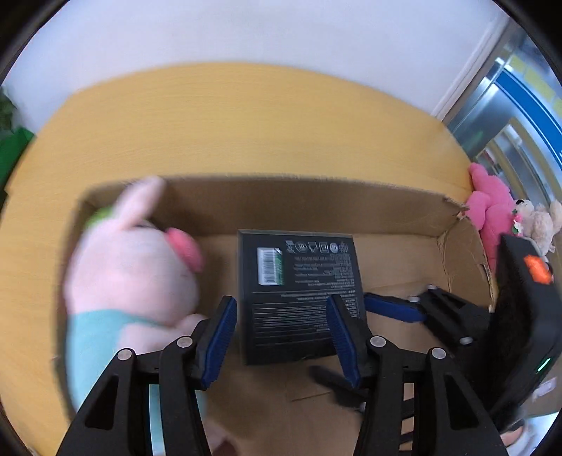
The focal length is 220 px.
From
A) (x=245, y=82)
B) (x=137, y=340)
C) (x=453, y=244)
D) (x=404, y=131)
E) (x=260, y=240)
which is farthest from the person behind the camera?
(x=404, y=131)

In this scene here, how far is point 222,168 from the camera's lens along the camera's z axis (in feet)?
0.850

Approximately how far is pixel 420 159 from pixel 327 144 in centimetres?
24.9

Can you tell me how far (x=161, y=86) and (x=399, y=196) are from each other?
0.514m

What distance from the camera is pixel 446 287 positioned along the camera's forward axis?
0.246 metres

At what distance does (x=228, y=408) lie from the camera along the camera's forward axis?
0.149m

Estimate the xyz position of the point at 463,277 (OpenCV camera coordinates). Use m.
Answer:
(0.254, 0.049, 0.218)

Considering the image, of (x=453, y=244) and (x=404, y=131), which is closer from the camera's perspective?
(x=453, y=244)

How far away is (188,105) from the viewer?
308 millimetres

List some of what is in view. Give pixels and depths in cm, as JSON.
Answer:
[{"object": "pink plush toy", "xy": [134, 266], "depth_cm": 10.1}, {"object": "cardboard carton", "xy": [315, 203], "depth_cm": 19.5}, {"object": "desk", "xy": [228, 119], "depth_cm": 30.4}, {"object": "black box", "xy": [298, 294], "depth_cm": 16.1}]

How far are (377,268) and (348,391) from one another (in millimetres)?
144

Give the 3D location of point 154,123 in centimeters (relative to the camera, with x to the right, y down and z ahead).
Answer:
(-21.4, -20.2, 27.6)

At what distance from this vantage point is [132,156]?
242 millimetres

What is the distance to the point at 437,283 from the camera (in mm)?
249

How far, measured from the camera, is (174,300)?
0.117m

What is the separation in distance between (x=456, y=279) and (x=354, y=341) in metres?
0.270

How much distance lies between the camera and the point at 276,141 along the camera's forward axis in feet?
0.983

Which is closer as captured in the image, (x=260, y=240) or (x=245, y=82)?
(x=260, y=240)
